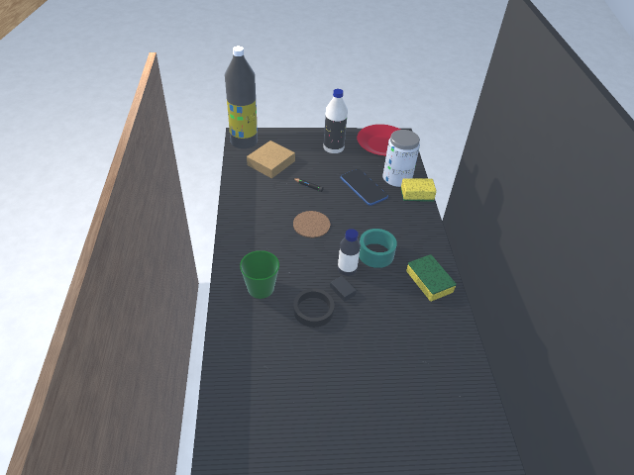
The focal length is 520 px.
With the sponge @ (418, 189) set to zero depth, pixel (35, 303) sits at 71 cm.
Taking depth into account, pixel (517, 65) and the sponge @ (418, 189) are 43 cm apart.
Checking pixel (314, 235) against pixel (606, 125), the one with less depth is pixel (606, 125).
